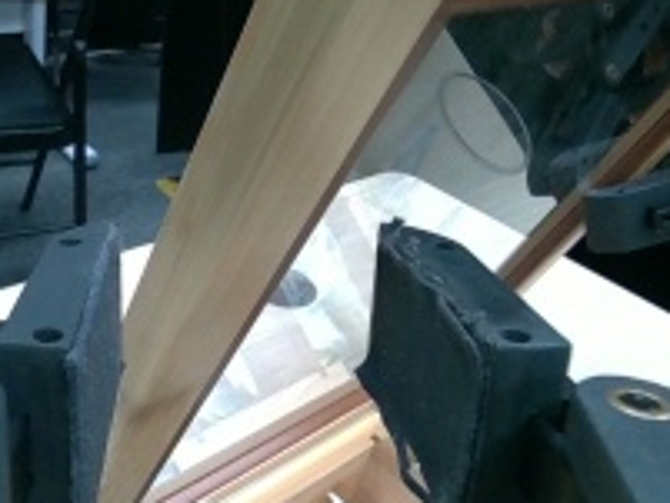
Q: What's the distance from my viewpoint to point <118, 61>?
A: 2.52 m
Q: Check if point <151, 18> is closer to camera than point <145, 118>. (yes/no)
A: no
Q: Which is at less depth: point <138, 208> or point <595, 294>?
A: point <595, 294>
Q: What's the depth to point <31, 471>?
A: 0.07 m
